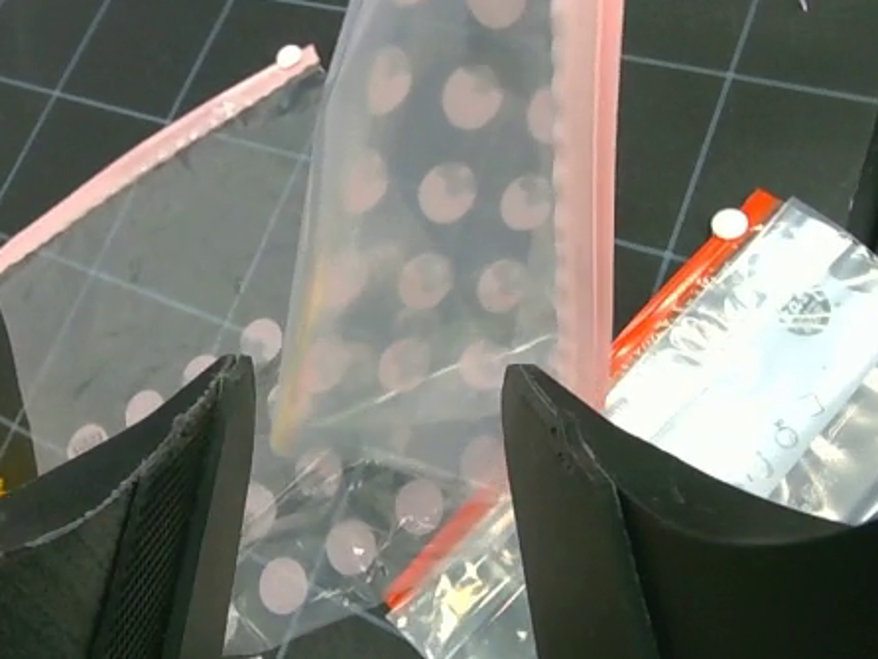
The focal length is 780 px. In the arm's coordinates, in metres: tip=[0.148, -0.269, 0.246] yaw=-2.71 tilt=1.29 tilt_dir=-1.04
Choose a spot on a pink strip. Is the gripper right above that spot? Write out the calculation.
Pink strip: pixel (256, 89)
Where the gripper would land: (549, 505)
Gap right in the picture ≈ -0.161 m
Gap up in the picture ≈ 0.260 m
Picture right, in the arm's axes = (cos(yaw), sin(yaw)) = (cos(-2.71), sin(-2.71)) = (-0.908, -0.418)
Picture up, in the arm's axes = (-sin(yaw), cos(yaw)) = (0.418, -0.908)
Move = gap right × picture right + gap up × picture up = -0.161 × (-0.908, -0.418) + 0.260 × (0.418, -0.908) = (0.255, -0.169) m
Target = tip + move = (0.148, -0.269) + (0.255, -0.169) = (0.403, -0.438) m
Length of the move = √(0.255² + (-0.169)²) = 0.306 m
Lined up (within 0.02 m)? 0.306 ≥ 0.02, so no
